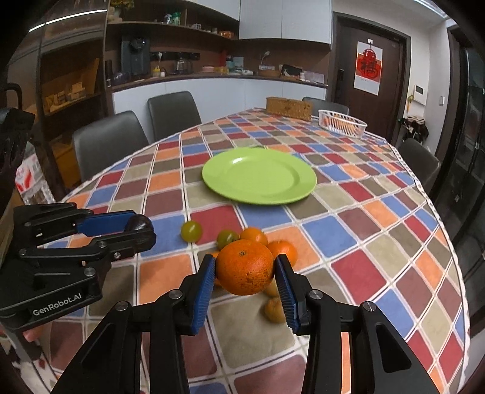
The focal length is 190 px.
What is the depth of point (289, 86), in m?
1.623
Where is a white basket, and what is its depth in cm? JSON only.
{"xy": [337, 122], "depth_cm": 72.1}
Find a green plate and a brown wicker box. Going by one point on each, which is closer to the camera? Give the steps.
Green plate: at (251, 175), depth ≈ 36.2 cm
Brown wicker box: at (276, 105), depth ≈ 89.5 cm
Compare the depths: 36.2 < 89.5
Closer: green plate
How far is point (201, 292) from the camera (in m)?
0.081
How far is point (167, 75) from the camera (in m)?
1.225
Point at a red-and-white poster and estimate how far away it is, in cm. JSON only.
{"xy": [372, 82], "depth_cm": 145.7}
